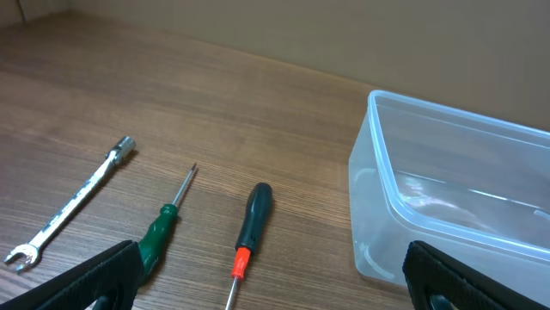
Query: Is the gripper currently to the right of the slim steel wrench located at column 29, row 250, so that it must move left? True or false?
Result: true
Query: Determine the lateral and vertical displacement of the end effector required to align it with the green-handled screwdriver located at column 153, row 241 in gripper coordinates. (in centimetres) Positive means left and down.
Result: 9.6, 8.6
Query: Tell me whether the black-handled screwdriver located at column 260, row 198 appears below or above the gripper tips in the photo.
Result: above
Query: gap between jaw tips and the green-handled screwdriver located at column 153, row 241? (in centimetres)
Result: 16.2
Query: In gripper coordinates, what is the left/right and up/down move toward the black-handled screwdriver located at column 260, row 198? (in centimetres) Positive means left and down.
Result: 1.4, 8.3
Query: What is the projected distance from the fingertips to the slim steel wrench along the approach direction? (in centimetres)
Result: 8.2
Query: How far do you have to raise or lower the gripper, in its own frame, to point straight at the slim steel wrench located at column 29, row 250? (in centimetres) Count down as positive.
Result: 8.1
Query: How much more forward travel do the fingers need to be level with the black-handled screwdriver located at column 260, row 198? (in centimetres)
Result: 15.3
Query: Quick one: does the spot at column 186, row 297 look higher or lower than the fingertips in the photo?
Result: lower
